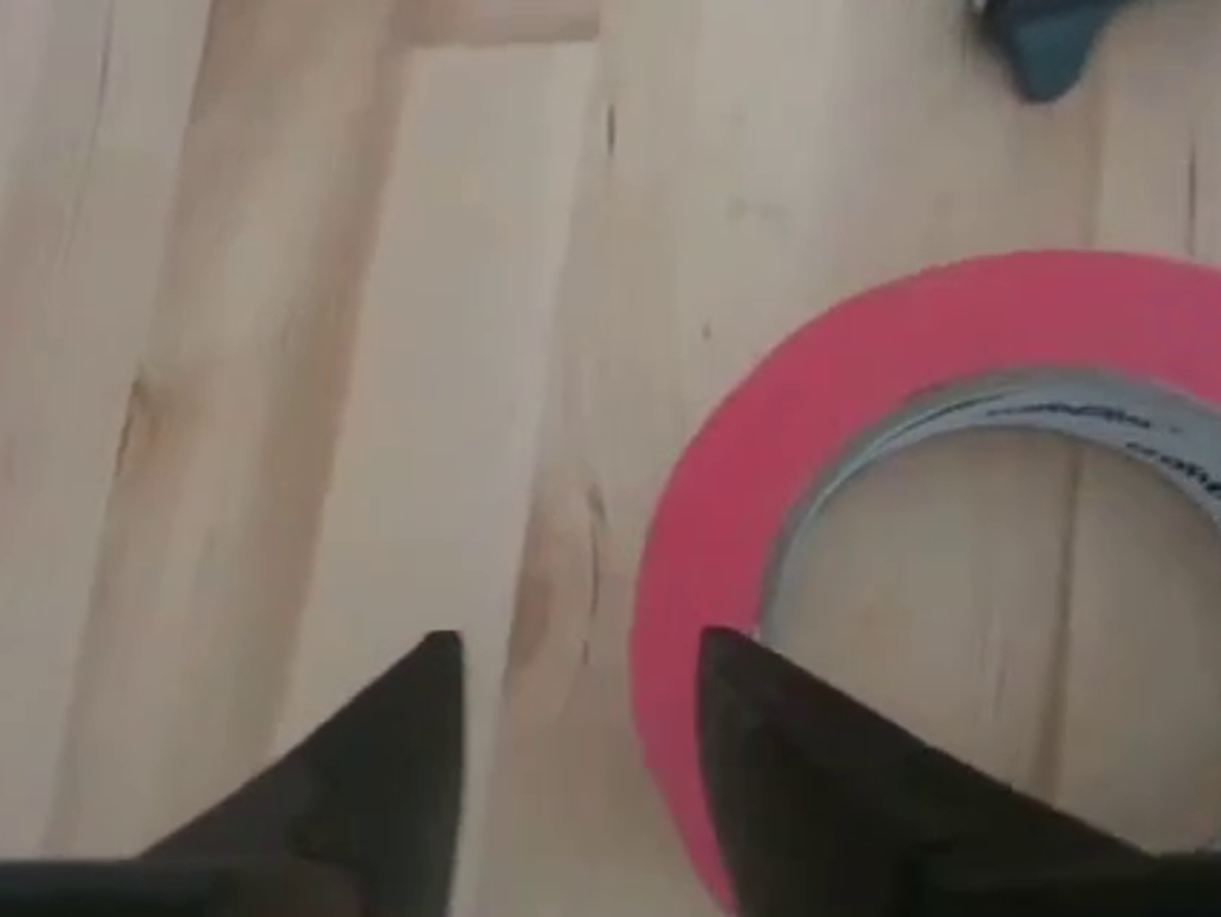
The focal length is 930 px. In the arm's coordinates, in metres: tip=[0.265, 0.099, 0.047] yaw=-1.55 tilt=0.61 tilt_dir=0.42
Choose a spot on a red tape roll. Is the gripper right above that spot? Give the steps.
Red tape roll: at (1053, 574)
Where the gripper would land: (629, 677)
Offset right in the picture ≈ 0.066 m
Offset up in the picture ≈ 0.017 m
Picture right, in the arm's axes = (cos(yaw), sin(yaw)) = (cos(-1.55), sin(-1.55)) = (0.021, -1.000)
Picture up, in the arm's axes = (-sin(yaw), cos(yaw)) = (1.000, 0.021)
Move = offset right × picture right + offset up × picture up = 0.066 × (0.021, -1.000) + 0.017 × (1.000, 0.021) = (0.018, -0.066) m
New position = tip + move = (0.265, 0.099) + (0.018, -0.066) = (0.283, 0.033) m
Length of the move = √(0.018² + (-0.066)²) = 0.068 m
Lined up (within 0.02 m)? 0.068 ≥ 0.02, so no
